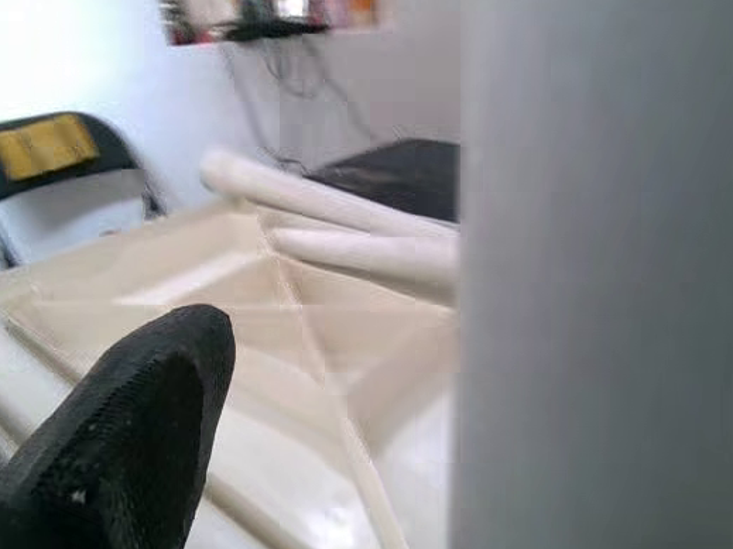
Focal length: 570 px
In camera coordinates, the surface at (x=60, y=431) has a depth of 2.7 inches.
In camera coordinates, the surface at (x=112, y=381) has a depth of 2.9 inches.
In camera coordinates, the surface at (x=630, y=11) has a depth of 3.0 inches.
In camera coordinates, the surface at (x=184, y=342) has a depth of 3.3 inches.
